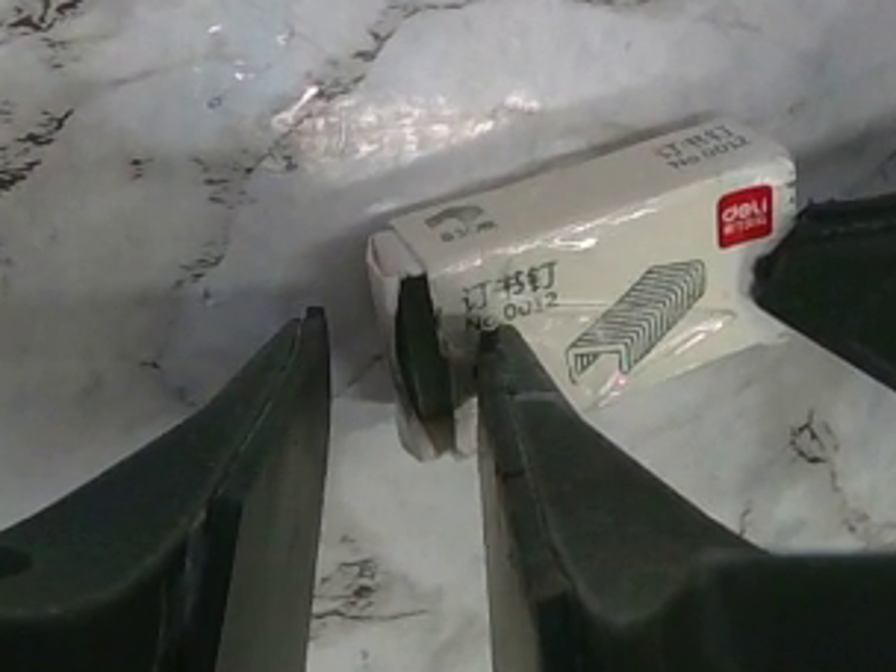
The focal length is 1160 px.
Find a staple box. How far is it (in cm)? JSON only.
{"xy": [605, 272], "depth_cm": 15.5}
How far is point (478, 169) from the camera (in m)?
0.16
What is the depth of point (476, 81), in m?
0.15
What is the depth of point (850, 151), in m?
0.19
